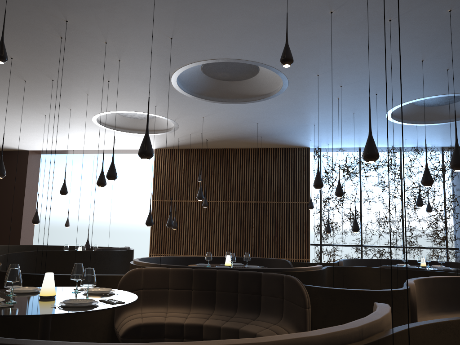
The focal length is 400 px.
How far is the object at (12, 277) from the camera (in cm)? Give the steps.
Opposite edges: (13, 263), (13, 289)
Physical size ≈ 24.8 cm
Size in pixels = 289 − 263 = 26 px
Distance = focal length × physical size / size in pixels = 400 × 24.8 / 26 = 381.5 cm
